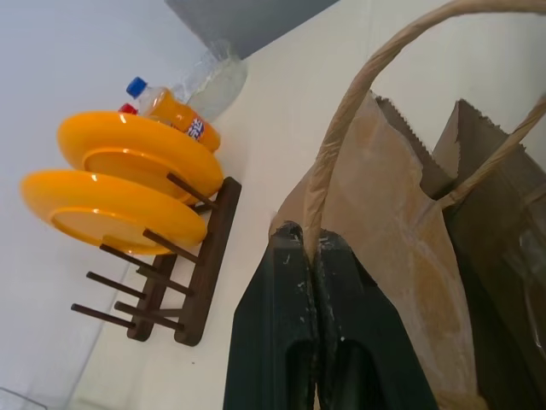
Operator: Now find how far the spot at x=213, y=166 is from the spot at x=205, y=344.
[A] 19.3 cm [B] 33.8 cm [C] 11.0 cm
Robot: A
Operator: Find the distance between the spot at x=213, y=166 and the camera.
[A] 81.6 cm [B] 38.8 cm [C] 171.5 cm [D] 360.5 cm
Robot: B
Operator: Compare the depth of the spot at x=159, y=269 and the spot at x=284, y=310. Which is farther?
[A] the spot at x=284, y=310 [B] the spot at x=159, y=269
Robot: B
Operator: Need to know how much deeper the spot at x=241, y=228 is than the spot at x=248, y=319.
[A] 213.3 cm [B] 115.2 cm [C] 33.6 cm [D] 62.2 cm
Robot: C
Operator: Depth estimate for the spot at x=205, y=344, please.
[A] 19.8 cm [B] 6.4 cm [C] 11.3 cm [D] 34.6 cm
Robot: D
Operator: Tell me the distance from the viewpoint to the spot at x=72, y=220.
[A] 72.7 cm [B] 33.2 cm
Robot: B
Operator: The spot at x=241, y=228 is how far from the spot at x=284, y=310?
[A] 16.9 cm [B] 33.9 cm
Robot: B
